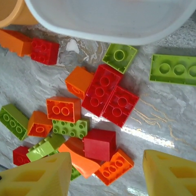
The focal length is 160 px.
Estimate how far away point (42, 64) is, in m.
0.251
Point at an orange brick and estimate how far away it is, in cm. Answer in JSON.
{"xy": [115, 166], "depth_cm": 24.2}
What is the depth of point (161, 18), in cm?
17.5
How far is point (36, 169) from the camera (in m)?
0.071
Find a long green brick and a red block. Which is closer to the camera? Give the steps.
Long green brick: at (182, 70), depth ≈ 18.0 cm
Red block: at (99, 143), depth ≈ 21.8 cm
Comparison: 18.0 < 21.8
Closer to the camera: long green brick
